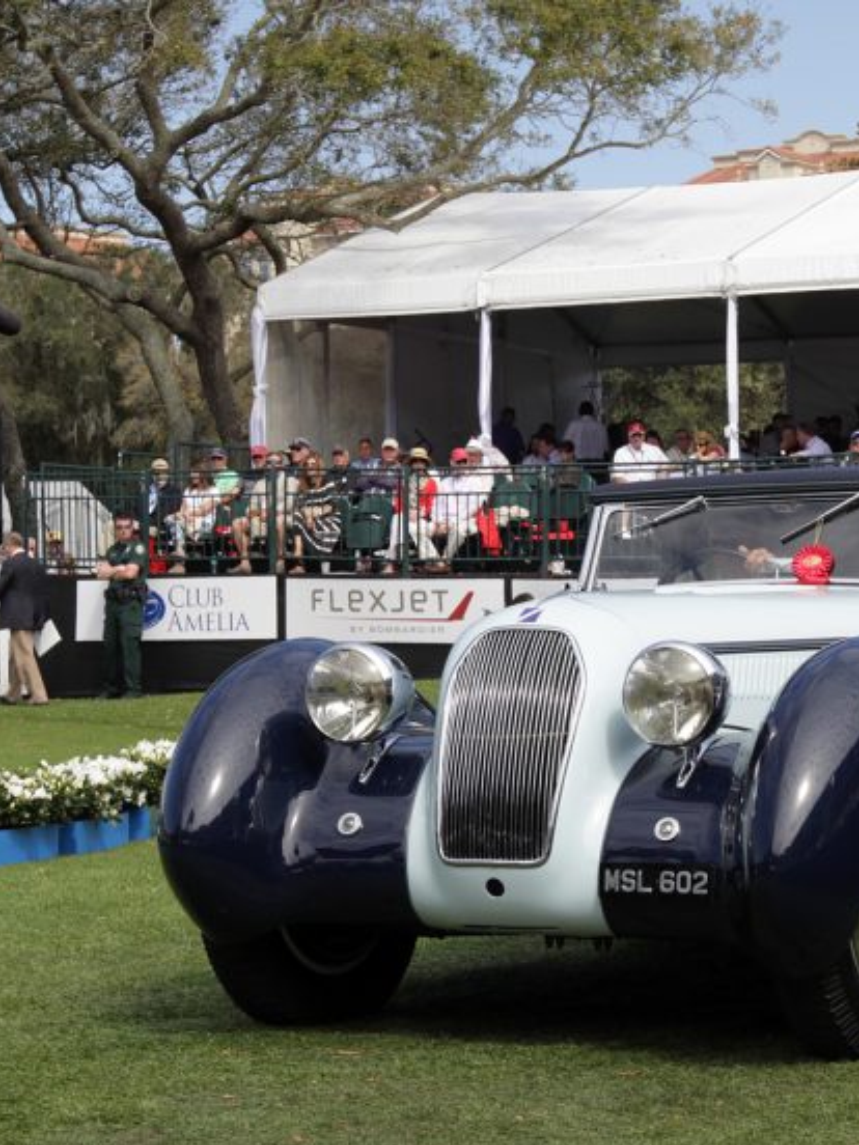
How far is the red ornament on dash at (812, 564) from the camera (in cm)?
750.4
